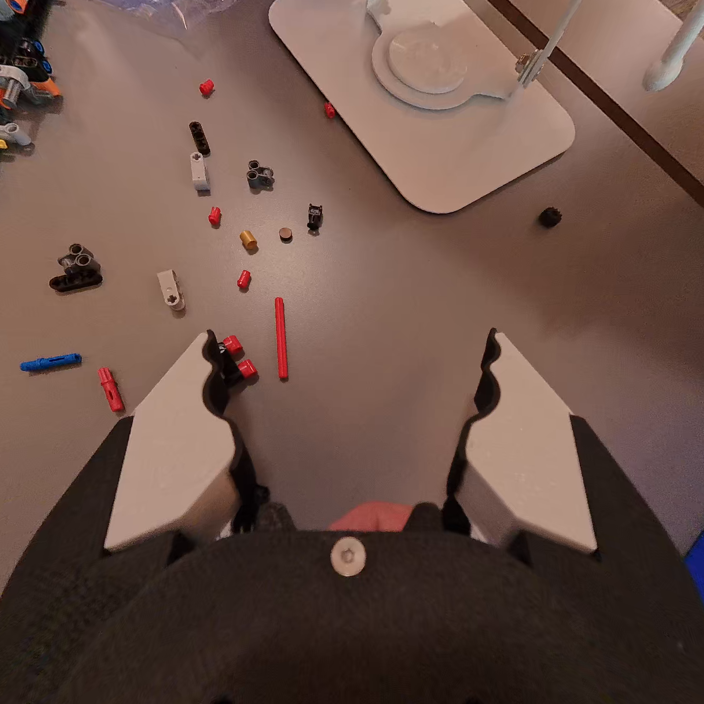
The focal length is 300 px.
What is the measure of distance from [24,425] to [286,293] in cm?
14.5

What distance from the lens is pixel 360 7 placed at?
243 millimetres

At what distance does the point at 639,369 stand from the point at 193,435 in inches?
10.14

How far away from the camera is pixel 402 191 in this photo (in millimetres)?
203

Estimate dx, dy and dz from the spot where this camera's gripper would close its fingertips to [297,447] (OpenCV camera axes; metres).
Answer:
(-0.030, 0.066, 0.006)

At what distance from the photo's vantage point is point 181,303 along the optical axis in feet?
0.541

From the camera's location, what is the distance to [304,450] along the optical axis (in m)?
0.158

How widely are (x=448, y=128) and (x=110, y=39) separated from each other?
0.822ft

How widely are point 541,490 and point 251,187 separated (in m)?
0.217

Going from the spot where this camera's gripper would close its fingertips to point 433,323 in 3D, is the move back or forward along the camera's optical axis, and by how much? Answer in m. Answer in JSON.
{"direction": "forward", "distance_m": 0.033}

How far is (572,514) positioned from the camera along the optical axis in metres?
0.060

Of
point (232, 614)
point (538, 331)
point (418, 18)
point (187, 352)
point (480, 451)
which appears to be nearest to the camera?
point (232, 614)

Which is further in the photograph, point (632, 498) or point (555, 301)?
point (555, 301)

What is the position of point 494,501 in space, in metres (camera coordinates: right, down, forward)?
(0.030, 0.031, 0.062)

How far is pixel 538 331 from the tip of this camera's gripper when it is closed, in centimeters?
12.7

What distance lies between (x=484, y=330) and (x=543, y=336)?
40 mm

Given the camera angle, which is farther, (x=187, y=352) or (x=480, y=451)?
(x=187, y=352)

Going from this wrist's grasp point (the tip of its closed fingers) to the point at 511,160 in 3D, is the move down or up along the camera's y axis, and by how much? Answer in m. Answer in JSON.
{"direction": "up", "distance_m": 0.129}

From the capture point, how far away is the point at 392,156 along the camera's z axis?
210 mm

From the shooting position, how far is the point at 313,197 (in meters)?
0.198

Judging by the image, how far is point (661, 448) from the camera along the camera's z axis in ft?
0.595

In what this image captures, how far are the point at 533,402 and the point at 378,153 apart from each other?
0.200 m

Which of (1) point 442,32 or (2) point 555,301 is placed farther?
(1) point 442,32

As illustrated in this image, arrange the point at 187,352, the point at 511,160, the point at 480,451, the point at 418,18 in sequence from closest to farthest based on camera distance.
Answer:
the point at 480,451
the point at 187,352
the point at 511,160
the point at 418,18

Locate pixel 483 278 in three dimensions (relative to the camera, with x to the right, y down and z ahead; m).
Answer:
(0.088, -0.049, 0.198)

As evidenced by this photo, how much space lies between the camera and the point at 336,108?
0.214 m

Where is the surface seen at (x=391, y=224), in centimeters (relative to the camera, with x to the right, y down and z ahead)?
(2.7, -8.6, 20.0)
